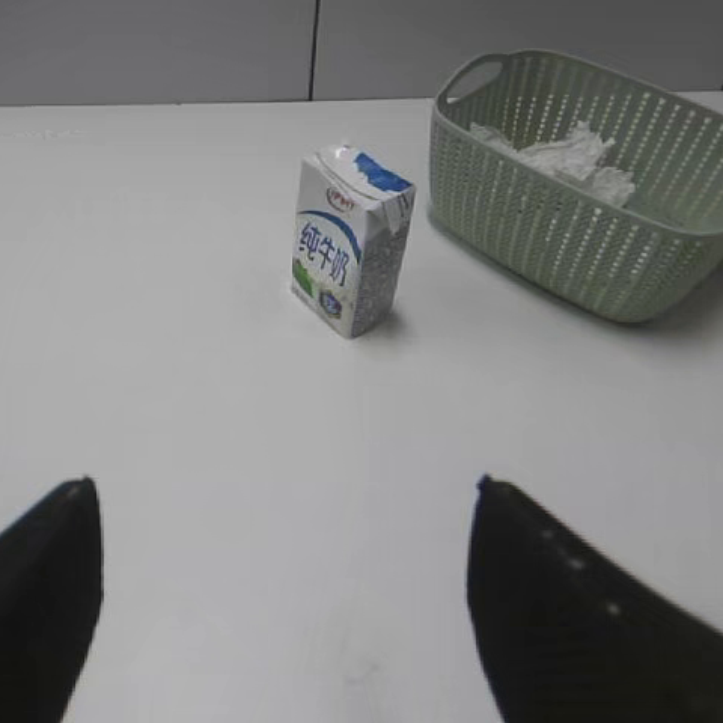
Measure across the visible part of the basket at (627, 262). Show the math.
True span ≈ 16.8 cm
Opposite edges: (537, 283), (630, 79)
Apparent span = sqrt((630 - 537)^2 + (283 - 79)^2) = 224 px
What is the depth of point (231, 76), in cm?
69.8
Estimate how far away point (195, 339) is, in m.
0.486
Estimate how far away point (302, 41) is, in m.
0.682
